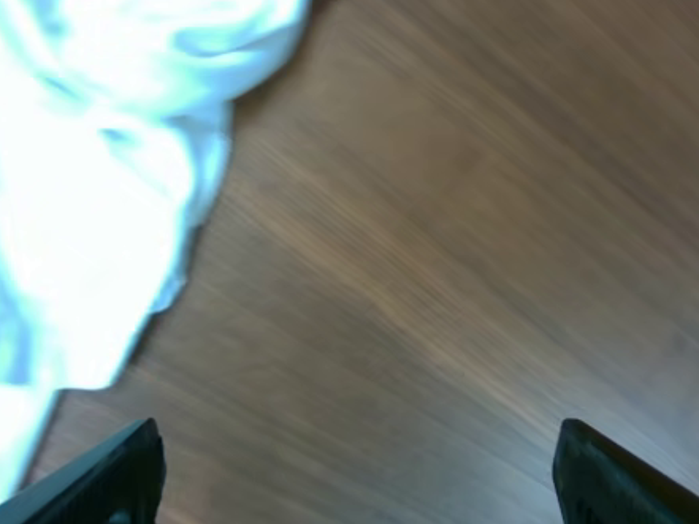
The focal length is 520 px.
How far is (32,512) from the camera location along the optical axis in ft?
0.204

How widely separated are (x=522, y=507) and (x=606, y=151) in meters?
0.198

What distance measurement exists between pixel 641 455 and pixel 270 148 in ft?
0.875

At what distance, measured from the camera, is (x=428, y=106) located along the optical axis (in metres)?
0.250

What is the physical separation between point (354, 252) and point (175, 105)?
10.1 cm

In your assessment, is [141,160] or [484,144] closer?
[141,160]

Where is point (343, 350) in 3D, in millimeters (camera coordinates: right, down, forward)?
(-3, 42, 244)

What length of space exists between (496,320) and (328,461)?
0.358 feet

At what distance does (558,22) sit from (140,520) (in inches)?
11.26

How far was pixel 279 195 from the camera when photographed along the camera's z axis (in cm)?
23.4

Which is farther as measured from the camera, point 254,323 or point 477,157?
point 477,157

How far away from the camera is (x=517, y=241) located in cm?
26.4

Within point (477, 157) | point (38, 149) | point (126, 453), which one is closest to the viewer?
point (126, 453)

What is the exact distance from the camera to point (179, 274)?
0.217 metres

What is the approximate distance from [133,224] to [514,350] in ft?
0.627

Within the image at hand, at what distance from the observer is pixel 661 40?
0.925ft

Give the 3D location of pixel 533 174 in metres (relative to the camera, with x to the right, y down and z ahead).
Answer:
(0.096, -0.045, 0.265)

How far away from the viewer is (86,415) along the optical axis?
0.218m

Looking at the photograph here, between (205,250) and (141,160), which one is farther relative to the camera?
(205,250)

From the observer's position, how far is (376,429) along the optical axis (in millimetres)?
249

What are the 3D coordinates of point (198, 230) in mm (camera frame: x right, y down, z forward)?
(-66, -14, 227)

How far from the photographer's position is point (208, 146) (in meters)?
0.216

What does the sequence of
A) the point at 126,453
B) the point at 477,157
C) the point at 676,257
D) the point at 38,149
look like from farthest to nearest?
the point at 676,257
the point at 477,157
the point at 38,149
the point at 126,453
